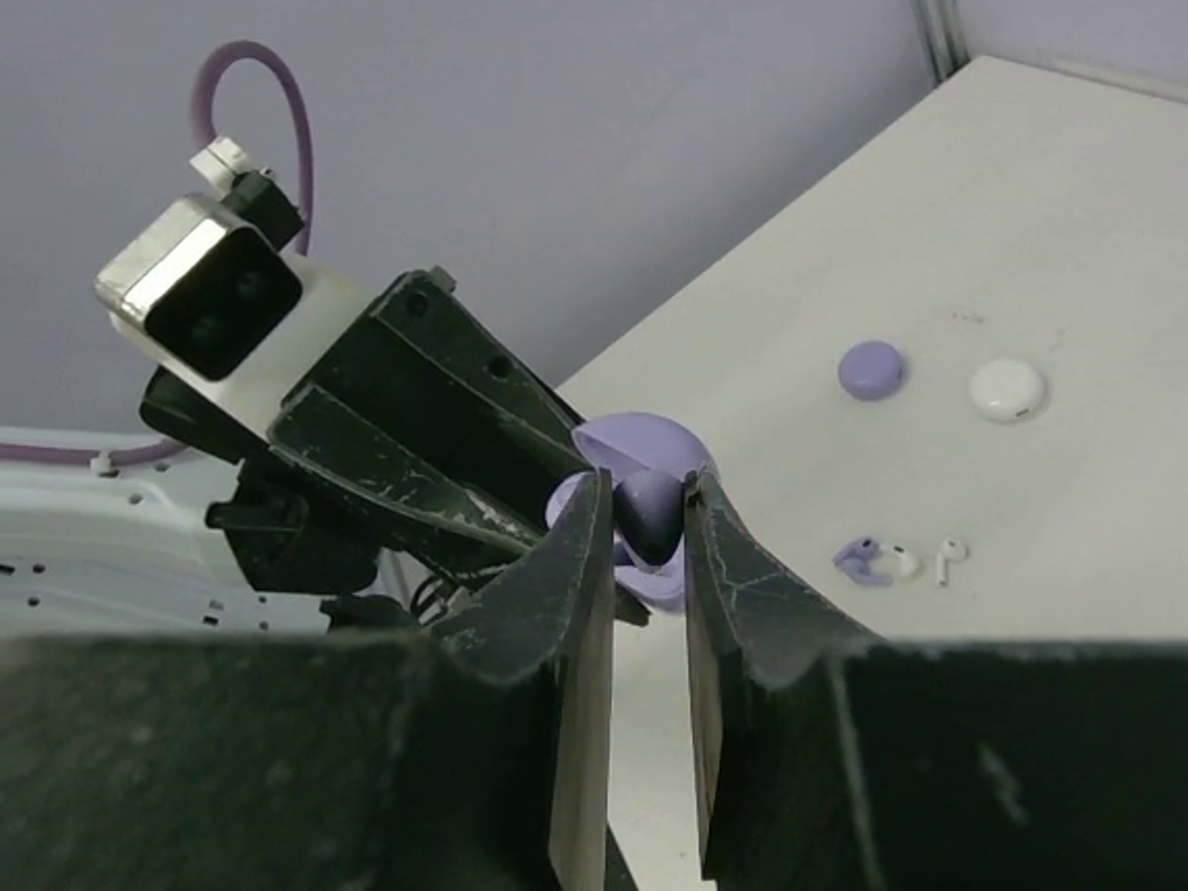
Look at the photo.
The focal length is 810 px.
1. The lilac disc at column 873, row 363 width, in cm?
I'd estimate 4.8 centimeters.
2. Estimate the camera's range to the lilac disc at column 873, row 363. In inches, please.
It's roughly 24.4 inches from the lens.
